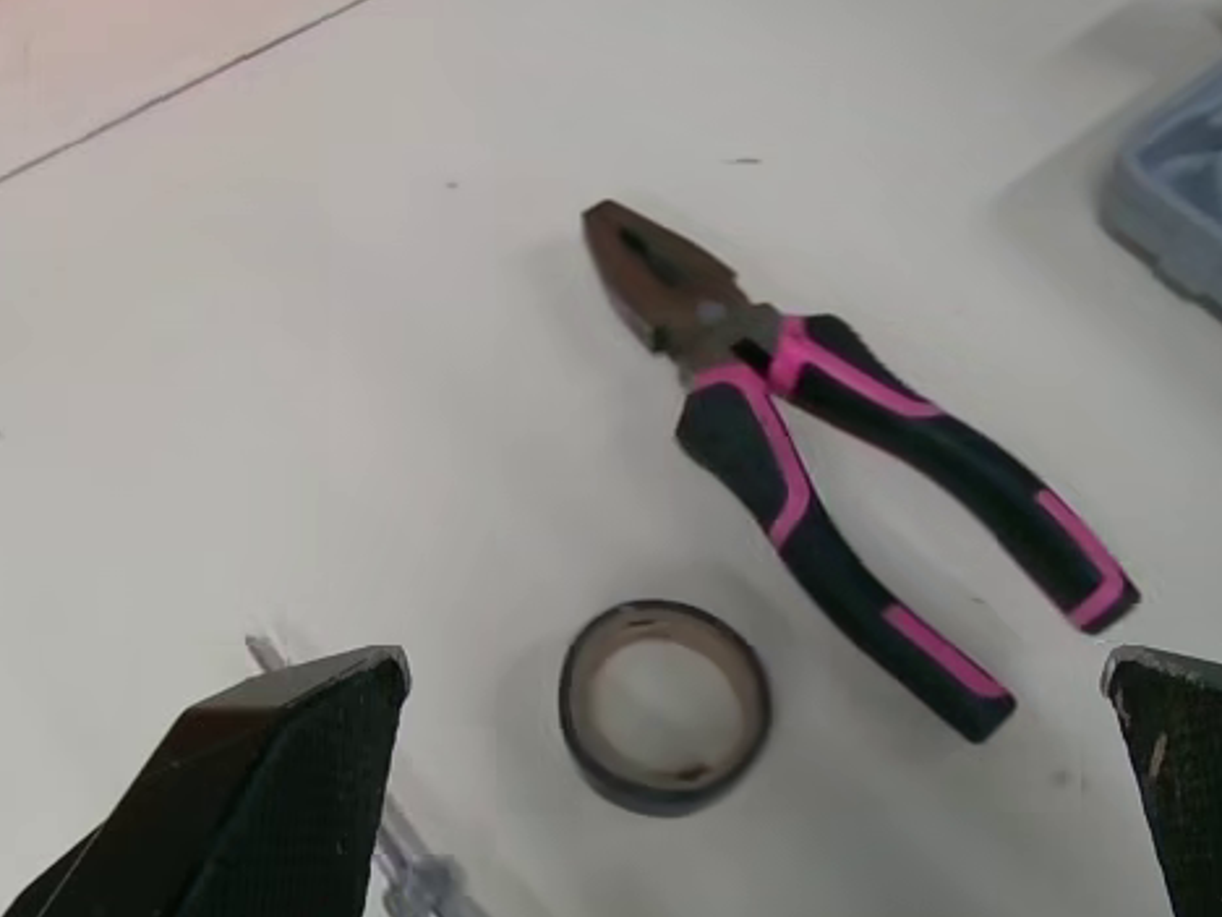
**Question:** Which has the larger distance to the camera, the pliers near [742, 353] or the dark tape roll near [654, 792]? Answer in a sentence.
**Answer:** Looking at the pliers near [742, 353] and the dark tape roll near [654, 792], the one further back is the pliers.

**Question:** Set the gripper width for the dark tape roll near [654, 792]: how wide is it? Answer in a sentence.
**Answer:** A gripper closing on the dark tape roll near [654, 792] needs an opening of about 4.4 cm.

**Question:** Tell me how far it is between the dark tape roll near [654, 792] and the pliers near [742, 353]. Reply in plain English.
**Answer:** Straight-line distance, the dark tape roll near [654, 792] to the pliers near [742, 353]: 10.1 cm.

